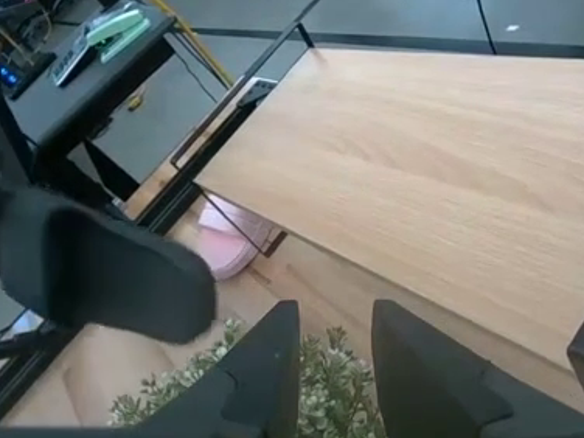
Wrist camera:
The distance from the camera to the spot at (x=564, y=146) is 11.8 in.
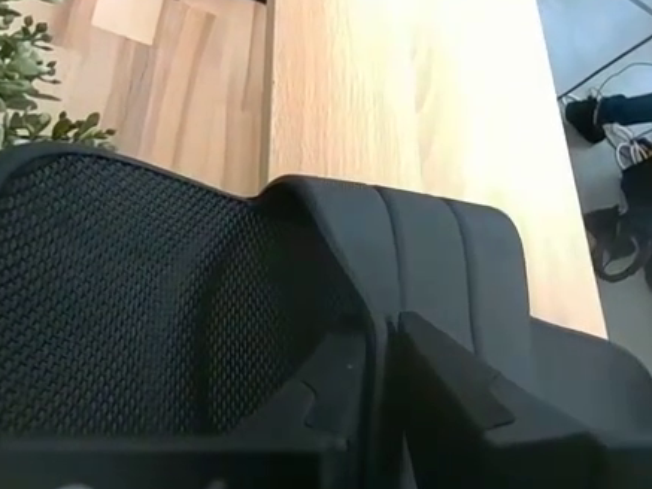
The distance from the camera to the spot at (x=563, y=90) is 85.1 in.
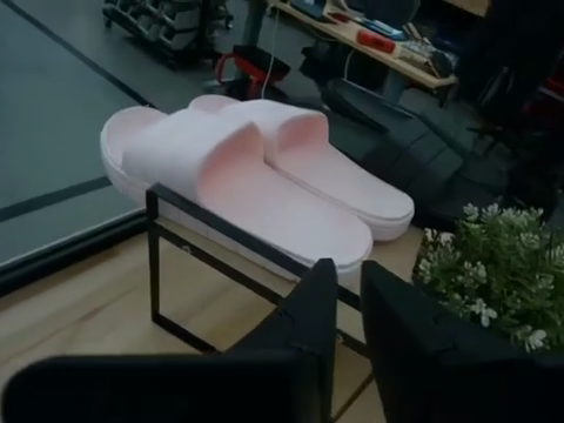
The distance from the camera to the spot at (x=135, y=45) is 123.7 in.
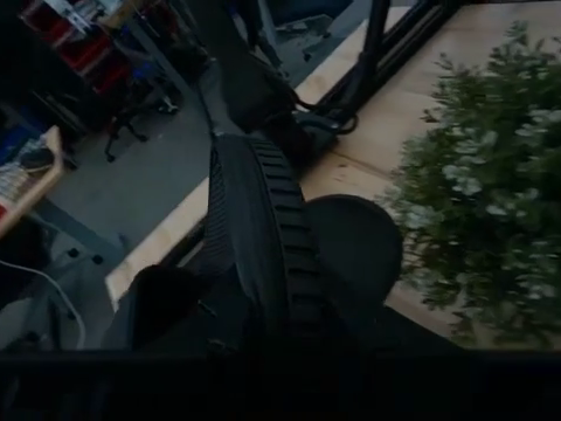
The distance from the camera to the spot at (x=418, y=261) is 9.9 in.
